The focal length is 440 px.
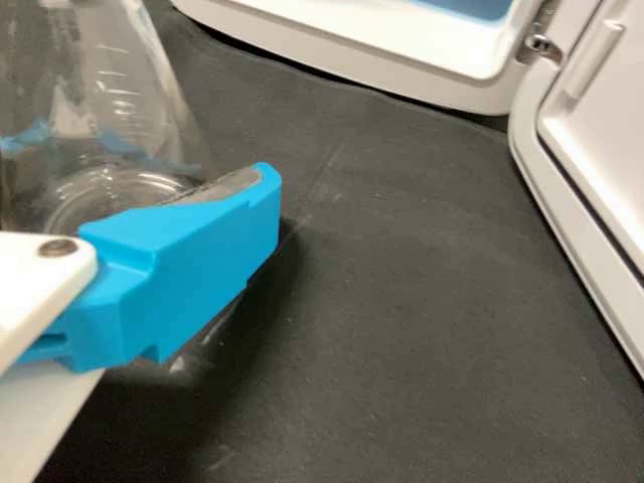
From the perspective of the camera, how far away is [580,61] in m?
0.204

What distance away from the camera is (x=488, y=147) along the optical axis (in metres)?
0.272

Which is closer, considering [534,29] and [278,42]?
[534,29]

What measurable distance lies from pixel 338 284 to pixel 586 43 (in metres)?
0.158

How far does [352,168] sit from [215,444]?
0.154 meters

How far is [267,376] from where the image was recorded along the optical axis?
0.505ft

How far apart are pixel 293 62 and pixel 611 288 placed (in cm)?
23.9

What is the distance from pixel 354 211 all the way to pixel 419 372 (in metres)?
0.086

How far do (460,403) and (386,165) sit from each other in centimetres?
13.4

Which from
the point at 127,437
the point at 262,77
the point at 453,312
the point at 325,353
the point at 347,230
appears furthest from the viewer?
the point at 262,77

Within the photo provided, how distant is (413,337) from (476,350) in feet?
0.083

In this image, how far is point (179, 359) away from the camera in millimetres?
154

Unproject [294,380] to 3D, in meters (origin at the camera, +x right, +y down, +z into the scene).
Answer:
(-0.008, 0.049, 0.154)

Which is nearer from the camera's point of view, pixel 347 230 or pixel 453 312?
pixel 453 312

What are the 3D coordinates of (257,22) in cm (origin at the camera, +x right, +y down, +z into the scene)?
(-4.1, -14.8, 29.8)

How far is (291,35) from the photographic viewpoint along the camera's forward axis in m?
0.295

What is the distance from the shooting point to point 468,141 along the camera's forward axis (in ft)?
0.896

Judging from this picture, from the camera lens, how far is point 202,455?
13.5 cm

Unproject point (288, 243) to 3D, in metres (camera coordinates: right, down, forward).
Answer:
(-0.013, 0.000, 0.197)

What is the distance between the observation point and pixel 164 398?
0.473 feet

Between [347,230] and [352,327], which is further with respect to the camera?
[347,230]

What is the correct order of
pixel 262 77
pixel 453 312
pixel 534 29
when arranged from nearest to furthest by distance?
pixel 453 312 < pixel 534 29 < pixel 262 77

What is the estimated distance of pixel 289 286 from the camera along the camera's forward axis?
0.595ft
